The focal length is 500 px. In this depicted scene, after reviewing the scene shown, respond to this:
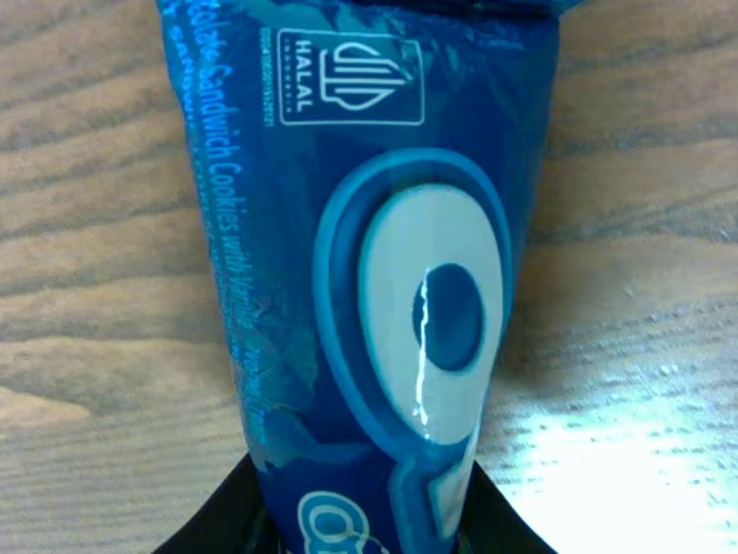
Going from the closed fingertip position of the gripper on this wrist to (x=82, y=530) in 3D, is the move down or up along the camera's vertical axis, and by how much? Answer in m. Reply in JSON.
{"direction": "down", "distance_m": 0.032}

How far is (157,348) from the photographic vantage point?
0.364ft

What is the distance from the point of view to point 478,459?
0.336 feet

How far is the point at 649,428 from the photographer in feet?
0.310

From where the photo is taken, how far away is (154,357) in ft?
0.366

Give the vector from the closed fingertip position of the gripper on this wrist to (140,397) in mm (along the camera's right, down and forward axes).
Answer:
(-50, -6, 19)

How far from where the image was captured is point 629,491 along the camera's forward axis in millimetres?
98

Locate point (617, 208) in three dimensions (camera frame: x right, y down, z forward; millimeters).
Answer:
(43, -12, 88)

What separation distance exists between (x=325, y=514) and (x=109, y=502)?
0.091 metres

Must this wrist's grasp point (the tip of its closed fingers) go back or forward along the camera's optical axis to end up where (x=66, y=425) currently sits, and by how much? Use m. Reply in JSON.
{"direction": "forward", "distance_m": 0.025}

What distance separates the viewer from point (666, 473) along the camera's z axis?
0.313ft

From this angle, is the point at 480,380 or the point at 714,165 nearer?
the point at 480,380

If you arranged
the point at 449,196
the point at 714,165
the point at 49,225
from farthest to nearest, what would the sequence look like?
the point at 49,225
the point at 714,165
the point at 449,196

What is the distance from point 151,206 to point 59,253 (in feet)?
0.088

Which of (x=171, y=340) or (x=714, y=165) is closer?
(x=714, y=165)

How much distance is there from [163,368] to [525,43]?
9.6 centimetres

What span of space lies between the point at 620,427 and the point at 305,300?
0.238 ft

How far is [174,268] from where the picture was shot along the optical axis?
0.106 m

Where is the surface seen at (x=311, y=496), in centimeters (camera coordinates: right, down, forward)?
(-0.7, 2.7, 6.0)

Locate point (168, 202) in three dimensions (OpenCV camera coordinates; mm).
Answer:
(-42, -16, 103)

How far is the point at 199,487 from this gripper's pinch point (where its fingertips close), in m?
0.046

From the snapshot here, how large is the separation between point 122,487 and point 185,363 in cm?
4.0

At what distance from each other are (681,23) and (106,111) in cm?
10.6

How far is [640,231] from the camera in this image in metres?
0.088

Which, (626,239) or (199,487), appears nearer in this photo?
(626,239)

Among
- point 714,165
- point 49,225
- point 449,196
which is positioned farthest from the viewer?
point 49,225

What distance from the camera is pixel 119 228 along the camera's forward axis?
0.106m
